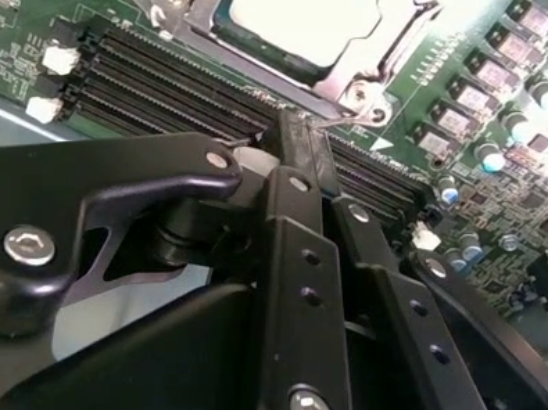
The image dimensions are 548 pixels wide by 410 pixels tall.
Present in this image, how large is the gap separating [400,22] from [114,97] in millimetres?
101

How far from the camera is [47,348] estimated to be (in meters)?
0.07

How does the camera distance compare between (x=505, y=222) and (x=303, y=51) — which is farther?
(x=505, y=222)

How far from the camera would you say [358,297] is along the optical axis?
0.331 feet

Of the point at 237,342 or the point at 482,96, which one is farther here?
the point at 482,96

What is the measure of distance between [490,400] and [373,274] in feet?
0.10

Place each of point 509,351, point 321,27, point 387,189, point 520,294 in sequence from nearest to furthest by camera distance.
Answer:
point 509,351
point 321,27
point 387,189
point 520,294

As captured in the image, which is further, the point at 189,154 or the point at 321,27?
the point at 321,27

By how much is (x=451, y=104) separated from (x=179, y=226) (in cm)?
12.7

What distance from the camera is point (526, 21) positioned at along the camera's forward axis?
0.17 m

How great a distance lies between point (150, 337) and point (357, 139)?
15.0cm

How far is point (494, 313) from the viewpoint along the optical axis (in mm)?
112

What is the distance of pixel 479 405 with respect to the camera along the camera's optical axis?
0.08 metres

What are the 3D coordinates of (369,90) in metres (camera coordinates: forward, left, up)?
(0.189, -0.033, 0.039)

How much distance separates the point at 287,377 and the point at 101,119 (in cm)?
15.7

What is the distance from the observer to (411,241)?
0.21m

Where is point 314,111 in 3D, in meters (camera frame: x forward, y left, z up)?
(0.200, -0.015, 0.034)

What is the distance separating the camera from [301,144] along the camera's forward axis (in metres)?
0.14

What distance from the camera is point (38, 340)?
0.07 m

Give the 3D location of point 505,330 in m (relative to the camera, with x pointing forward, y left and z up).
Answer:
(0.107, -0.044, -0.024)

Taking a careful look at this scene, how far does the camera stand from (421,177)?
0.710 ft

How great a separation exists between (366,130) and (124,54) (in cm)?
9.2

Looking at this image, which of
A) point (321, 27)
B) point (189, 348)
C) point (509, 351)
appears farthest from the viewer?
point (321, 27)
